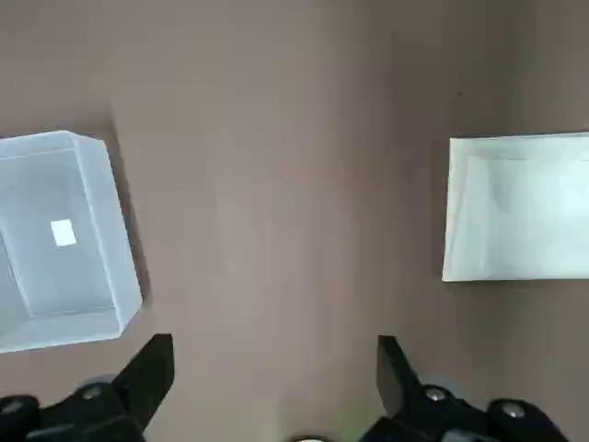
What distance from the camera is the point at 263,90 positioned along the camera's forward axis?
581 millimetres

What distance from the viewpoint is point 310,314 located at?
65.8 centimetres

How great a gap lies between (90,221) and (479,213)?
67.8 cm

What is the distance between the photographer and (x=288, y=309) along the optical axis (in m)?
0.66

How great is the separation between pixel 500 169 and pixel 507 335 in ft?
1.02

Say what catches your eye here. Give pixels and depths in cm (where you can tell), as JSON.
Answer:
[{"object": "tablecloth", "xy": [518, 205], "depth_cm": 61.1}, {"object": "clear plastic bin", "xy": [61, 239]}]

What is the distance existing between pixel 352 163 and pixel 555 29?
1.240 feet

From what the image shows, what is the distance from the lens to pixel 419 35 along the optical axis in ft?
1.85

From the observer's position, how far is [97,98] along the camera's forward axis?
1.918 feet

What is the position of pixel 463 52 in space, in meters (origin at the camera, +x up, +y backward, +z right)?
(0.278, -0.568, 0.268)

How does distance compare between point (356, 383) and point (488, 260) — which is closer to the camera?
point (488, 260)

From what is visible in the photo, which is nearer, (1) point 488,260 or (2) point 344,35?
(2) point 344,35

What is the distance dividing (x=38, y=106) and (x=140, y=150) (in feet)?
0.59

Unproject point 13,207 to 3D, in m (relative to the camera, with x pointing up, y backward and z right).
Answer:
(0.032, -0.620, -0.496)

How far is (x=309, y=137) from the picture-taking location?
23.46 inches

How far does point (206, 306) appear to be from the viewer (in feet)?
2.15

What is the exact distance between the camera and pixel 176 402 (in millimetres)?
697
